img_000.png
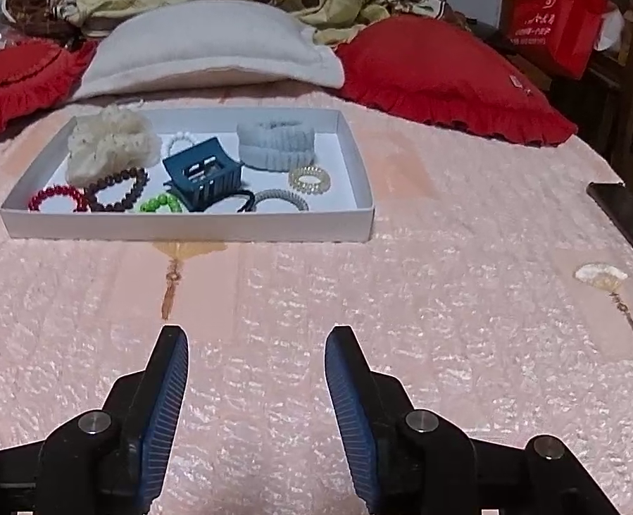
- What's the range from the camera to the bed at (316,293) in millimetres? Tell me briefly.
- I'd say 321mm.
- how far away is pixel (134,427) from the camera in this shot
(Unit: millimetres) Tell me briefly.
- That's 74mm.
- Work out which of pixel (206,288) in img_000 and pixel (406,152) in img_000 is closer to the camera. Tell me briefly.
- That would be pixel (206,288) in img_000.
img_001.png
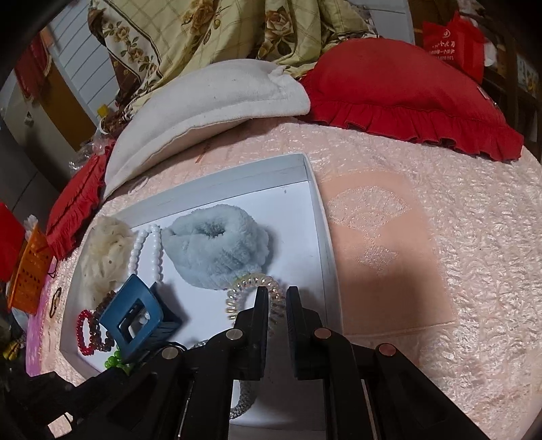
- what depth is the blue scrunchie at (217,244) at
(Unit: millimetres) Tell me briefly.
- Depth: 118mm.
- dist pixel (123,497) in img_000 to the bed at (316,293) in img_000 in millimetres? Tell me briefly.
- It comes to 264mm.
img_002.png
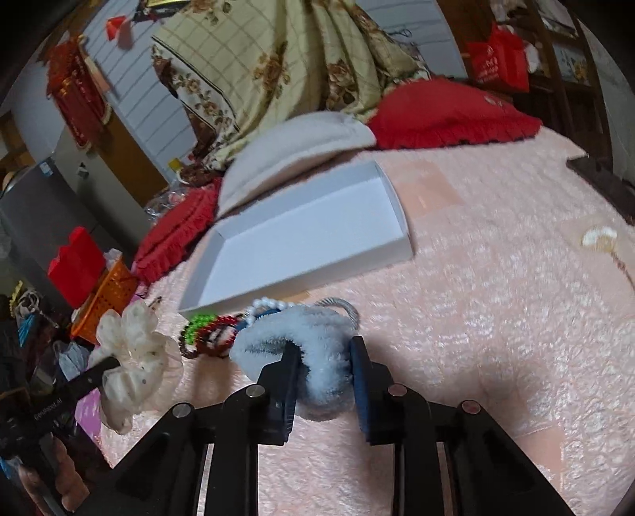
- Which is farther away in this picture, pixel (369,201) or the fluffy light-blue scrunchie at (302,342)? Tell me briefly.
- Pixel (369,201) is deeper.
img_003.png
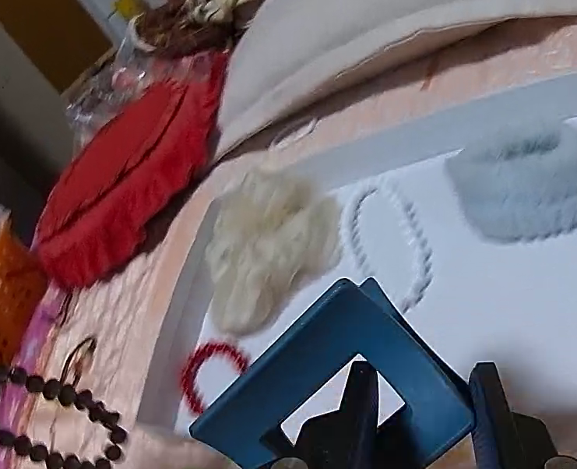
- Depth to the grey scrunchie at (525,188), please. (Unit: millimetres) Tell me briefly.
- It's about 214mm away.
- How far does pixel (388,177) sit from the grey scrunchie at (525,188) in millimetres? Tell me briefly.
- Around 135mm, point to point.
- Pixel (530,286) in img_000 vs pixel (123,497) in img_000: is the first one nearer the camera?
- No.
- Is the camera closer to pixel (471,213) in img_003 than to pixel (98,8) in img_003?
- Yes.
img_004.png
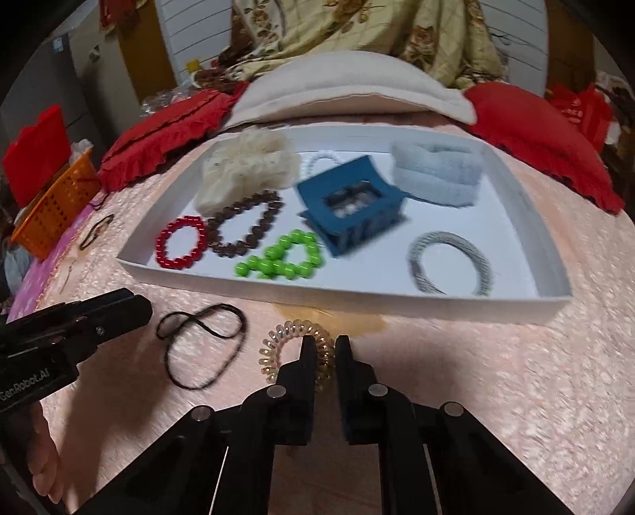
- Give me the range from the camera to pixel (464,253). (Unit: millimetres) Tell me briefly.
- 151mm or so.
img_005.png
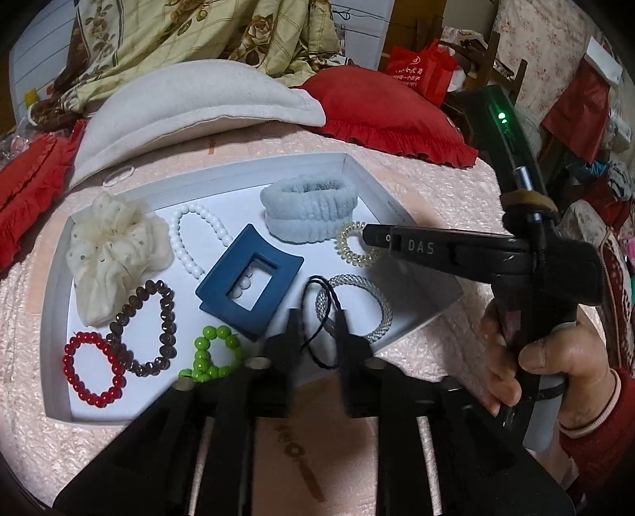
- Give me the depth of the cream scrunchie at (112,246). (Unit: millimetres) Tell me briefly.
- Its depth is about 143mm.
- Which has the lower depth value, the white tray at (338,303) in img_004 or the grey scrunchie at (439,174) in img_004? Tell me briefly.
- It looks like the white tray is nearer.
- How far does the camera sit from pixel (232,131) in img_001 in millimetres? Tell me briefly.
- It's about 298mm away.
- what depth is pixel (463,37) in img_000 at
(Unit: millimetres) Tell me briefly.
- Estimated at 612mm.
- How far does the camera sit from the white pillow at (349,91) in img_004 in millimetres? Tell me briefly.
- Maybe 269mm.
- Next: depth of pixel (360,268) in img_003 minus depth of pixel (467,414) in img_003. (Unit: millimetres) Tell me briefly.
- It's 199mm deeper.
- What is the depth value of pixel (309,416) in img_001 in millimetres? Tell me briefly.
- I'd say 91mm.
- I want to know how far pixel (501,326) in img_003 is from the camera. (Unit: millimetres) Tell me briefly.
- 213mm.
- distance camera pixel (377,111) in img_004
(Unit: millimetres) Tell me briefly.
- It's 316mm away.
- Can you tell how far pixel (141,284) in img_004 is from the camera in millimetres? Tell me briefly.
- That's 175mm.
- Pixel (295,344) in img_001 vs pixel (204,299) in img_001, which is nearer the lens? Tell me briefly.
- It's pixel (295,344) in img_001.
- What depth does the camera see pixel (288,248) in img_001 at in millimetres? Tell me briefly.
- Looks like 157mm.
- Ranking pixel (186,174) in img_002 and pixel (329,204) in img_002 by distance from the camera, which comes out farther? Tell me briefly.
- The more distant is pixel (186,174) in img_002.
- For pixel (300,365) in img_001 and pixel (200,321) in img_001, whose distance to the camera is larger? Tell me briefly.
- Probably pixel (200,321) in img_001.
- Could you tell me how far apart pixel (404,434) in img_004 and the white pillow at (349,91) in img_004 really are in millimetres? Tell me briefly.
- I'd say 379mm.
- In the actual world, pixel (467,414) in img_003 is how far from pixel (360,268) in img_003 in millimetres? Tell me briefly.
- About 200mm apart.
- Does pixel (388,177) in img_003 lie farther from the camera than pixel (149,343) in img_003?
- No.
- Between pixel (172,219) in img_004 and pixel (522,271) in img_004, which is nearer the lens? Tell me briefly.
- Pixel (522,271) in img_004 is closest.
